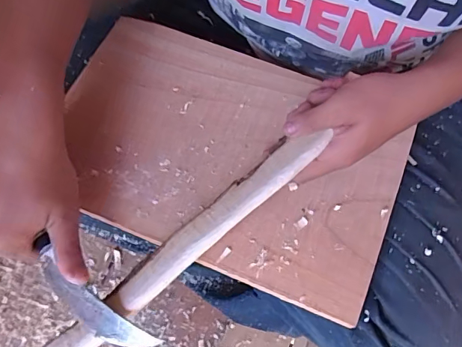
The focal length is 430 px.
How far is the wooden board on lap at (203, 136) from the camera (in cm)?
40.0
